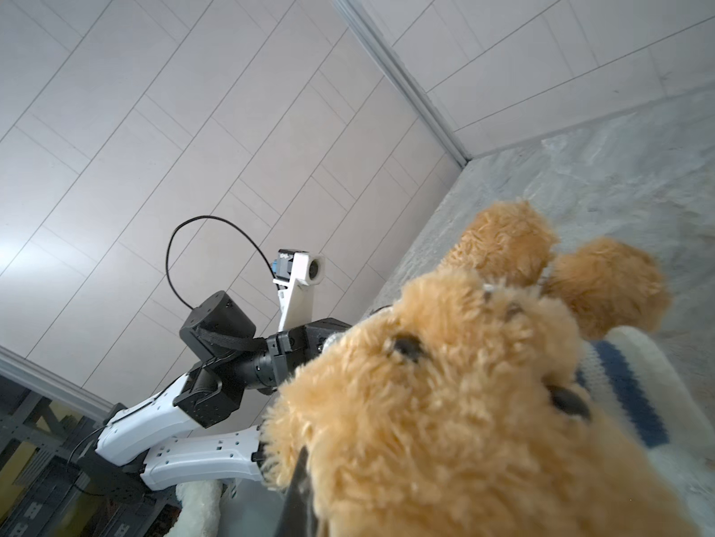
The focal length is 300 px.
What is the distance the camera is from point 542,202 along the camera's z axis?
574 mm

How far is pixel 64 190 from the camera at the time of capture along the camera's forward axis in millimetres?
553

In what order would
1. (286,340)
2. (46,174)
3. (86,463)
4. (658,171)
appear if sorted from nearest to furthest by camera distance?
(286,340) → (86,463) → (658,171) → (46,174)

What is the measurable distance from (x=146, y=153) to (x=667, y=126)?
2.902 feet

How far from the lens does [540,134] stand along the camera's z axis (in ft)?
2.376

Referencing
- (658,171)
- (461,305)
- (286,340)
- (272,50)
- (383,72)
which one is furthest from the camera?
(383,72)

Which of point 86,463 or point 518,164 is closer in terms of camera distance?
point 86,463

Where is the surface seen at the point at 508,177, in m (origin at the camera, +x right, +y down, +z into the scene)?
(0.305, -0.172, 0.687)

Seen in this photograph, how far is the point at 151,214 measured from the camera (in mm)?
622

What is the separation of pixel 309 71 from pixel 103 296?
2.211 feet

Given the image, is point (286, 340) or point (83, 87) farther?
point (83, 87)

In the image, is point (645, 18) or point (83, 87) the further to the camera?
point (83, 87)

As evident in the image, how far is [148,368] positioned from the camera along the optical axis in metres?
0.644

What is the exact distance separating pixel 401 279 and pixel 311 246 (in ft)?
0.786

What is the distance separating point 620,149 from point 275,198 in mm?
628

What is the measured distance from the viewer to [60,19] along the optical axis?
533mm

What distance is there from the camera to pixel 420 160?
0.874 metres

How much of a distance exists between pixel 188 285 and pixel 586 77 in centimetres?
85.3

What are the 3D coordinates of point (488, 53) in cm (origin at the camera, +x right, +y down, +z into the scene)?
(24.6, -38.7, 65.7)

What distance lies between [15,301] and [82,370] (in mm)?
186

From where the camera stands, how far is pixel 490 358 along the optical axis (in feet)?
0.233

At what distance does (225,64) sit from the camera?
0.660 m

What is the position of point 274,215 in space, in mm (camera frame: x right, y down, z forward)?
(-210, -119, 732)
